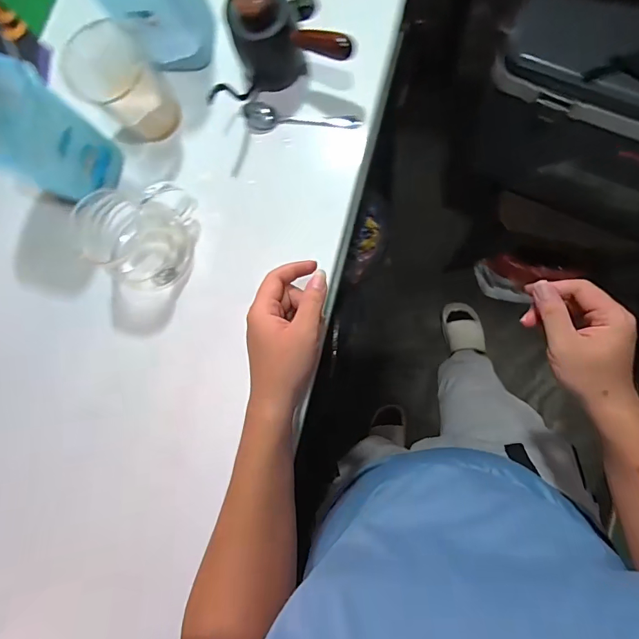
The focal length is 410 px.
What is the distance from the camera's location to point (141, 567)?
0.97 m

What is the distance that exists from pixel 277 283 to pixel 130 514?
908 mm

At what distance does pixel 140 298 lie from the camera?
20.13 inches

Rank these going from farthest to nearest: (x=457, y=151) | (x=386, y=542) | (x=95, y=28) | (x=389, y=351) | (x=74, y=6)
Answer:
(x=389, y=351), (x=457, y=151), (x=74, y=6), (x=95, y=28), (x=386, y=542)

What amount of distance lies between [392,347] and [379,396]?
0.618 feet

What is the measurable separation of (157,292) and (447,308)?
1.01 meters

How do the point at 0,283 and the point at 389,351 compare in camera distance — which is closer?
the point at 0,283

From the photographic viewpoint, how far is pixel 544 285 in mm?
363

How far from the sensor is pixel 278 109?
49.5 cm

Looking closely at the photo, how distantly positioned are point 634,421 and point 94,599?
3.449 feet

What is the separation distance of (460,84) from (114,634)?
164.4 cm

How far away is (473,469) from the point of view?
0.42m

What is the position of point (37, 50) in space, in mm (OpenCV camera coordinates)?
(-363, -349, 535)

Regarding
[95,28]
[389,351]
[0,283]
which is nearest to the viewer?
[95,28]

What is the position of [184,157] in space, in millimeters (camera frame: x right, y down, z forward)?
(-170, -205, 520)

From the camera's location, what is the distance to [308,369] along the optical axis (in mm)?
352

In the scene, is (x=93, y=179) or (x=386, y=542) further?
(x=93, y=179)

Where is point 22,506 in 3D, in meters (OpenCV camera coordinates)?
(-0.578, 0.363, 0.809)

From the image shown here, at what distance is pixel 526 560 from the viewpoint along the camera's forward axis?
0.865ft

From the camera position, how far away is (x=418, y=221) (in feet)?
4.57

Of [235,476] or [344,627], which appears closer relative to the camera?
[344,627]

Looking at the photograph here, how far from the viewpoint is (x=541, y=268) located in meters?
1.09

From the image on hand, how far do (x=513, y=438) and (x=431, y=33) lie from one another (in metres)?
1.12
